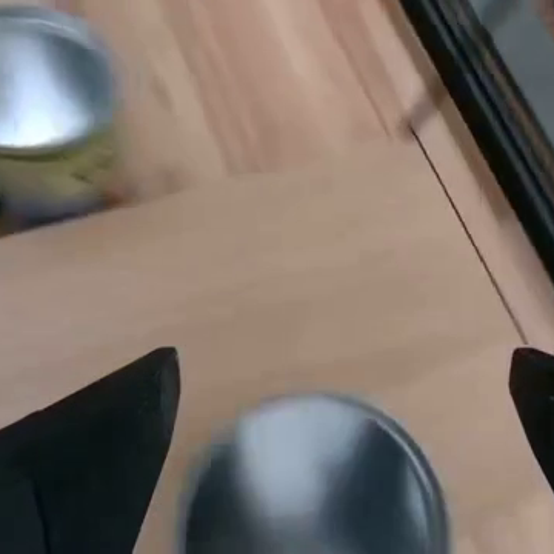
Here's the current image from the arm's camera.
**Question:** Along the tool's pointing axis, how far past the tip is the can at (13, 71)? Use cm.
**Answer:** 10.7cm

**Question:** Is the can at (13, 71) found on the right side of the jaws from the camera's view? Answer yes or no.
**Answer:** No

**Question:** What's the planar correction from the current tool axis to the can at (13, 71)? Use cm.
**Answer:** 12.1cm to the left and 6.3cm up

